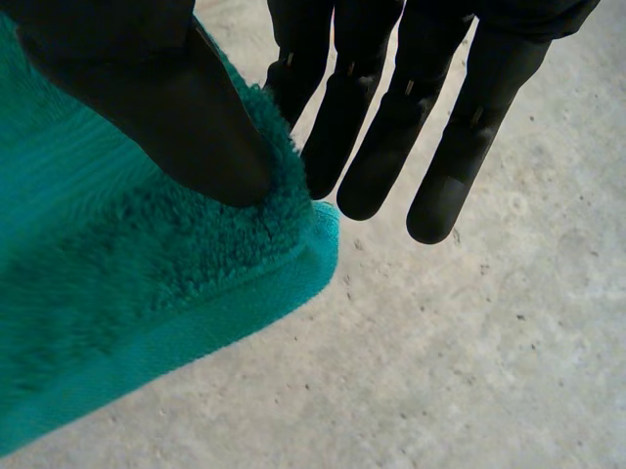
Point <417, 412> has a depth from the camera of five hundred seventy-three millimetres.
In this image, the depth of point <225, 401> is roughly five hundred ten millimetres.
The depth of point <383, 239> is six hundred eighteen millimetres.
Straight-line distance, point <364, 386> to point <225, 401>: one hundred ninety-nine millimetres.
Point <364, 386> is at a depth of five hundred sixty-two millimetres.
